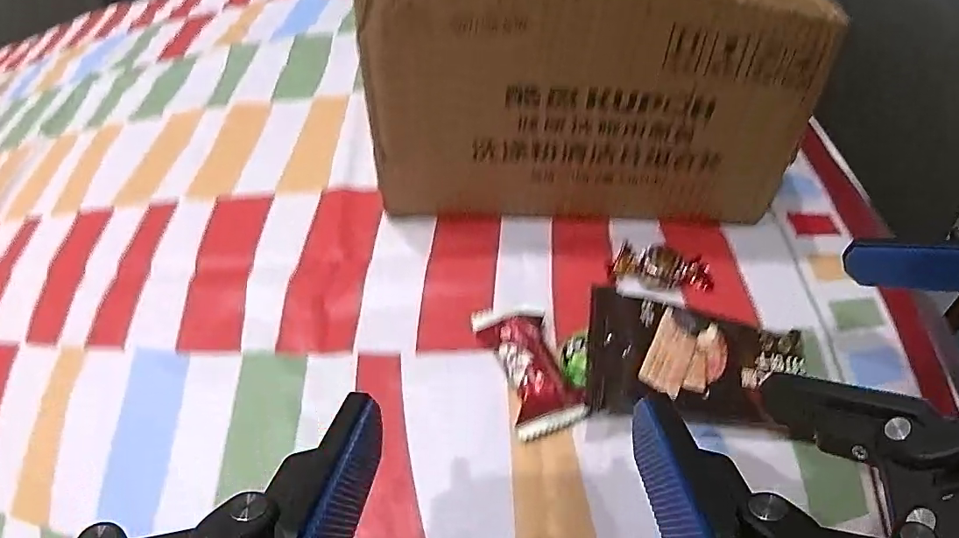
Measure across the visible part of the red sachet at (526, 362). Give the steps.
True size ~ 6.0 cm
Edges: (505, 312), (556, 430)
Apparent size = sqrt((556 - 505)**2 + (430 - 312)**2) = 129 px
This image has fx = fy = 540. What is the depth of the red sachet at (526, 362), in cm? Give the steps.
Distance from the camera = focal length * true size / apparent size = 540 * 6.0 / 129 = 25.1 cm
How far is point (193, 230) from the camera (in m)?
0.301
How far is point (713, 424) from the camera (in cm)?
23.6
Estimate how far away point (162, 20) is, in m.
0.516
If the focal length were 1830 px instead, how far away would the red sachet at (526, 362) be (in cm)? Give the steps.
Distance from the camera = focal length * true size / apparent size = 1830 * 6.0 / 129 = 85.1 cm
